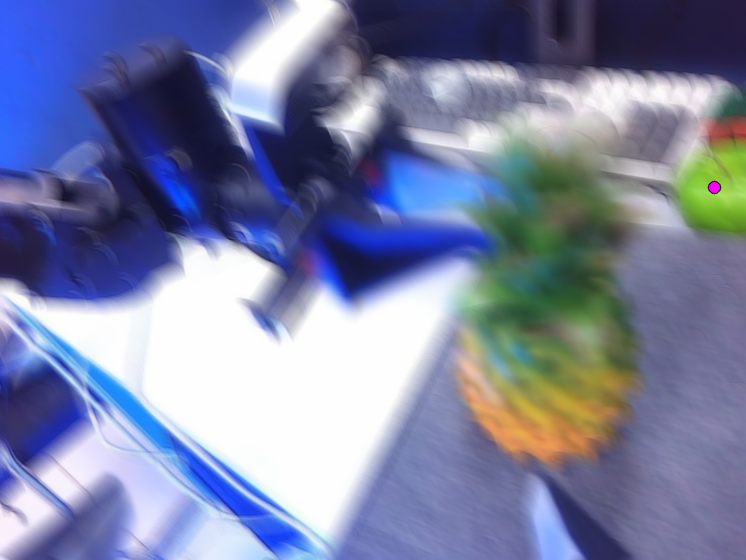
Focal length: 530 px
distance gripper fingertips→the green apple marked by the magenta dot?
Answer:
446 millimetres
